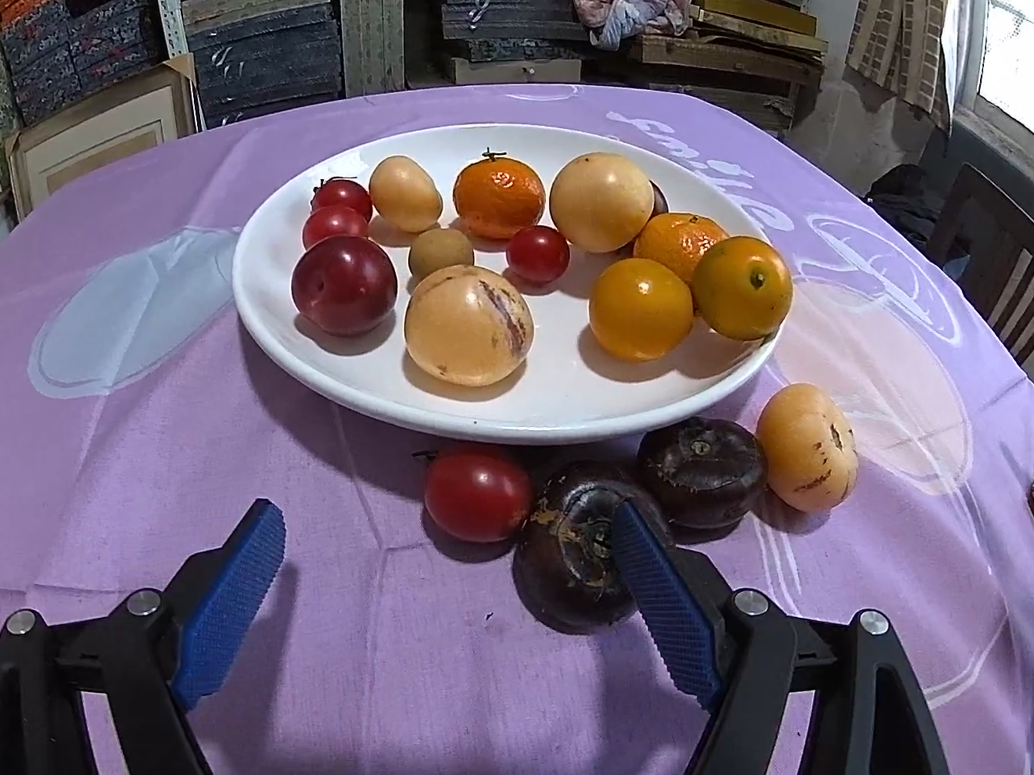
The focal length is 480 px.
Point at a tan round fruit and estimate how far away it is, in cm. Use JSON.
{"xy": [467, 324], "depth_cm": 15.5}
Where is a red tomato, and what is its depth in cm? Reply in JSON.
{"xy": [479, 493], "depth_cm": 12.8}
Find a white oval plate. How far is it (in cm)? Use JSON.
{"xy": [571, 394], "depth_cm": 17.1}
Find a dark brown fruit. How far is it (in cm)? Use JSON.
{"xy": [705, 468], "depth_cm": 13.0}
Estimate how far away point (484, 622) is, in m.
0.12
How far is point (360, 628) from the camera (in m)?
0.12
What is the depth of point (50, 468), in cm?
16.3
